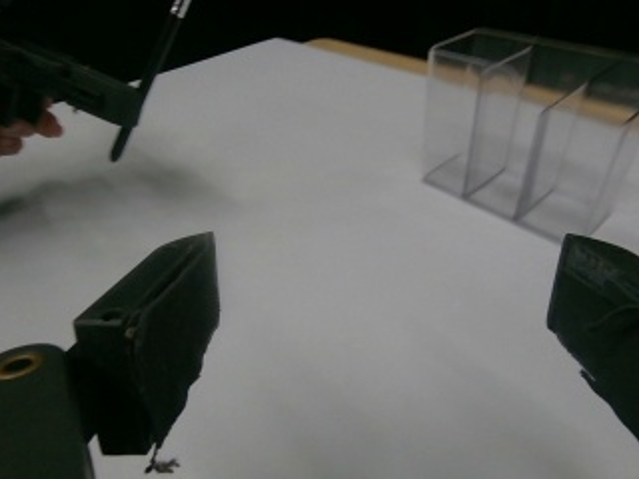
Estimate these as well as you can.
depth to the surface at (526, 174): 26.6 cm
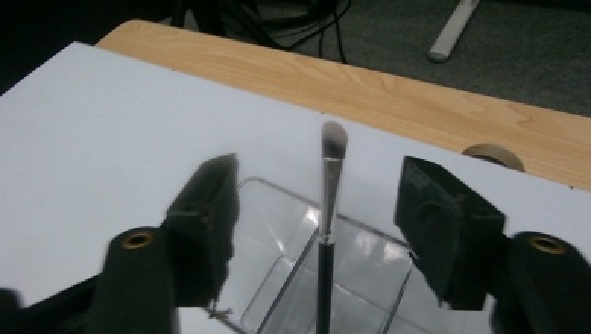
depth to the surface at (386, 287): 21.8 cm
